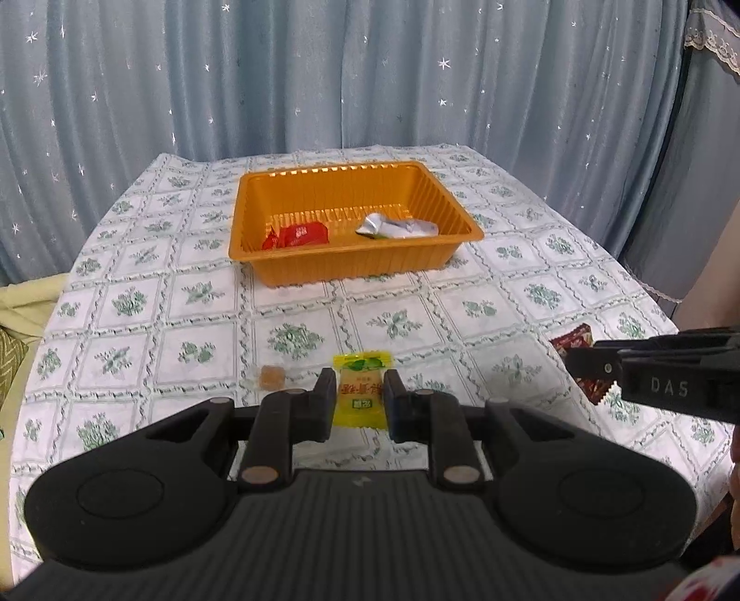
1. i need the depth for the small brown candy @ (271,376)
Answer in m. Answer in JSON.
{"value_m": 0.286}
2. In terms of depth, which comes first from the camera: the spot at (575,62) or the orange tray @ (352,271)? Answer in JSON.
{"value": "orange tray @ (352,271)"}
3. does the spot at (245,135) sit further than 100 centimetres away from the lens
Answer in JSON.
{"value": false}
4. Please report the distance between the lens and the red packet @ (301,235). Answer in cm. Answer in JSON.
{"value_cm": 41.5}
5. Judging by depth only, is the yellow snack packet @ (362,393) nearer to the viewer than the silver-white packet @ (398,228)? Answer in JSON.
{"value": true}
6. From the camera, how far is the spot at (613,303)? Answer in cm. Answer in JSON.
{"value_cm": 37.7}
